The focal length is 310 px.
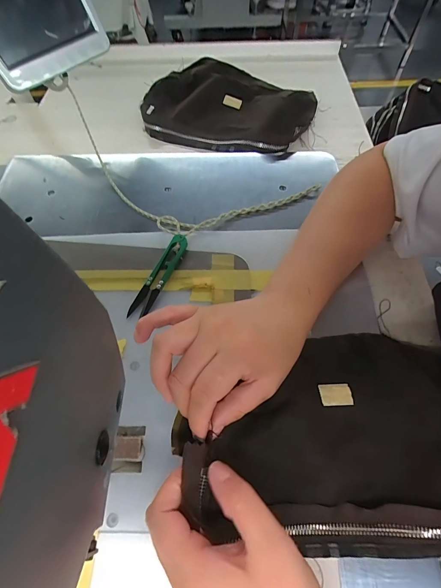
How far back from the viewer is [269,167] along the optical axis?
1.375 ft

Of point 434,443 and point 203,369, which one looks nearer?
point 203,369

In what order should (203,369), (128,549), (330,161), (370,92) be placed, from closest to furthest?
(203,369) → (128,549) → (330,161) → (370,92)

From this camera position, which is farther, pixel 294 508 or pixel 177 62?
pixel 177 62

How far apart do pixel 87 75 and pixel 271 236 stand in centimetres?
52.3

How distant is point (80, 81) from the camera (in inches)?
22.92

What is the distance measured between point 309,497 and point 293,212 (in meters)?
0.291

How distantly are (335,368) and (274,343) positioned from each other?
98 millimetres

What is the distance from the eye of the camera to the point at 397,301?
32.8 cm

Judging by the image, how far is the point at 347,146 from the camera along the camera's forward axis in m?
0.461

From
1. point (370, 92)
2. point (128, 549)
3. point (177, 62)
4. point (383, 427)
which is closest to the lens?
point (128, 549)

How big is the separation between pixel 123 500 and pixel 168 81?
0.566m

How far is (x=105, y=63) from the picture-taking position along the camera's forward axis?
0.619m

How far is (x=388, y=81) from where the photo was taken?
2183mm

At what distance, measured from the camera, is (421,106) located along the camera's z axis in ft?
1.973

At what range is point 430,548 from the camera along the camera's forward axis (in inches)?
8.32

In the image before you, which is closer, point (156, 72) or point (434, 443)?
point (434, 443)

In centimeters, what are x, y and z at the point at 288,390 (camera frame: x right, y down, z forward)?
(5.6, 7.9, 25.3)

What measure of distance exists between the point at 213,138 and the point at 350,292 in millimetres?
306

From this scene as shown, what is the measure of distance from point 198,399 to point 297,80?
2.153ft

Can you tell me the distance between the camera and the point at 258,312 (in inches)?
9.08

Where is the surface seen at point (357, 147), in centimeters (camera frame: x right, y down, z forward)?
(20.3, -21.7, 45.7)

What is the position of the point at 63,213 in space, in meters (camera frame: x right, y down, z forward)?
(-0.198, -0.101, 0.387)
